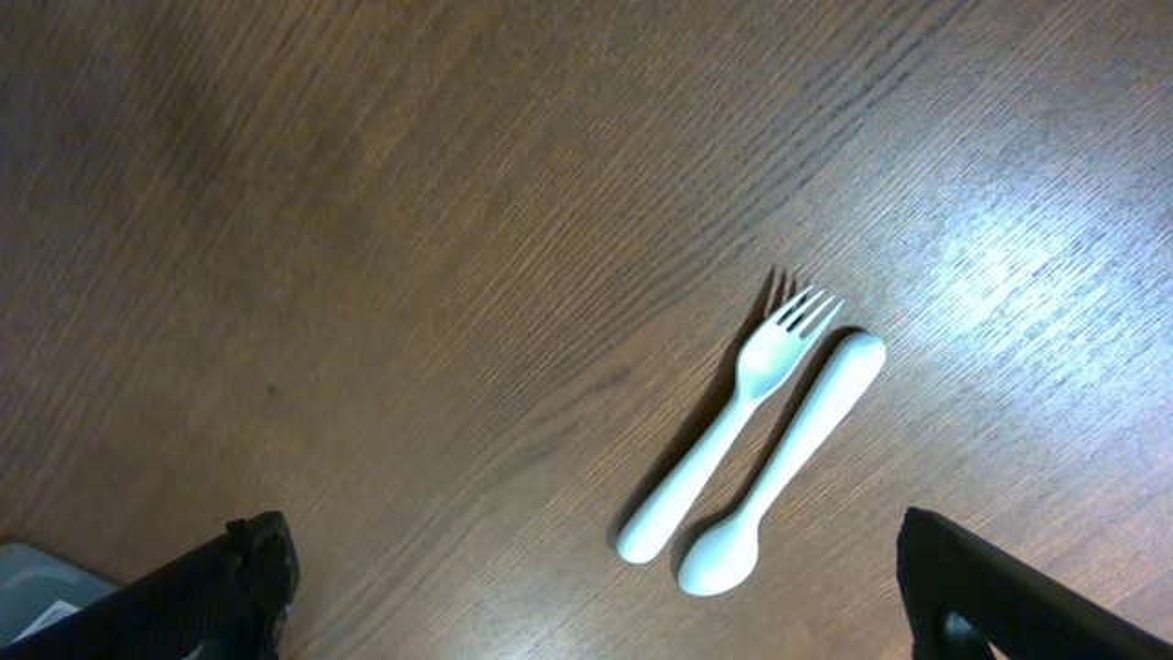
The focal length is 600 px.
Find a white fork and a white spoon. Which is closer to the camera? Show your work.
White fork: at (776, 347), depth ≈ 25.4 cm
White spoon: at (723, 552), depth ≈ 29.1 cm
Comparison: 25.4 < 29.1
Closer to the camera: white fork
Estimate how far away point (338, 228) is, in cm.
24.2
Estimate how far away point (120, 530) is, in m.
0.30
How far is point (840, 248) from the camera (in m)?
0.24
